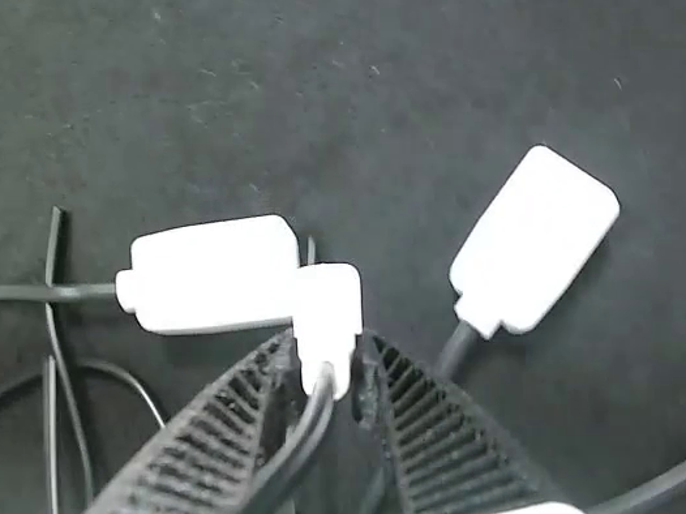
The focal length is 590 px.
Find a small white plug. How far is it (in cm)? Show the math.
Location: (329, 288)
Edge pixels: (294, 331), (361, 331)
Apparent size = 361 − 294 = 67 px
Real size ≈ 1.5 cm
Distance from the camera = focal length × real size ÷ apparent size = 590 × 1.5 ÷ 67 = 13.2 cm
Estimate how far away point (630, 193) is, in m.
0.200
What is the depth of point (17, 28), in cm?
22.6
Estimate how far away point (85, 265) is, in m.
0.207
